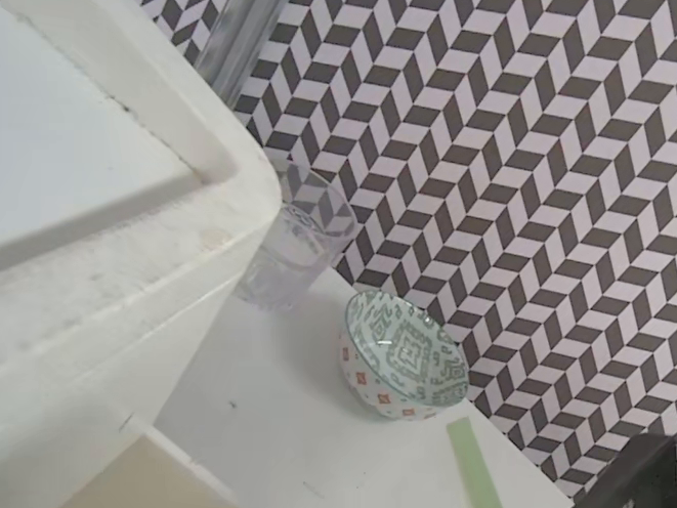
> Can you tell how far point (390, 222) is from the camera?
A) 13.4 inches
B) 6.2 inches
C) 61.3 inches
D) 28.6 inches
D)
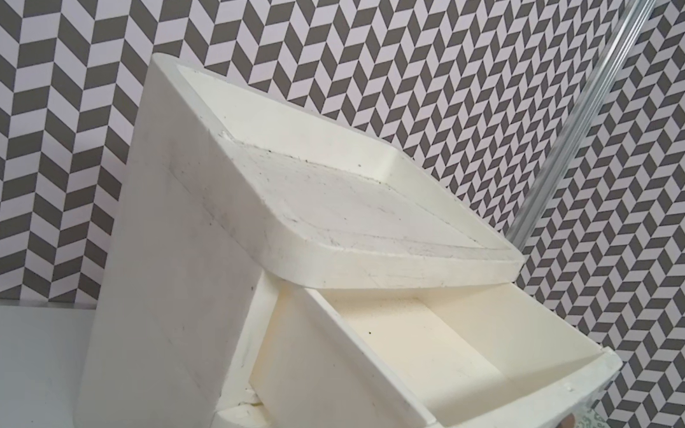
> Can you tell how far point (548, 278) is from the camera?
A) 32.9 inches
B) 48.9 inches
A)
